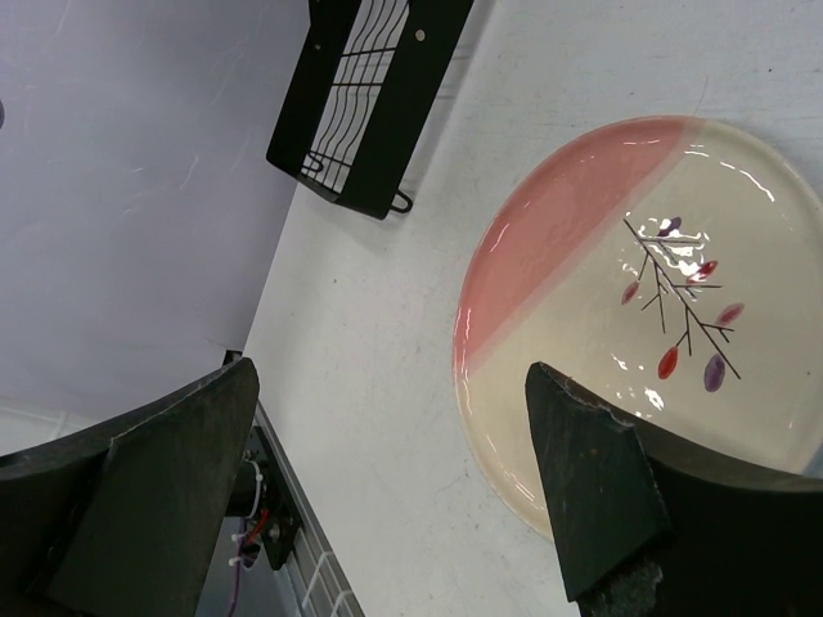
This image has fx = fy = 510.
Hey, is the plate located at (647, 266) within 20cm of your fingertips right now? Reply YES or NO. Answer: YES
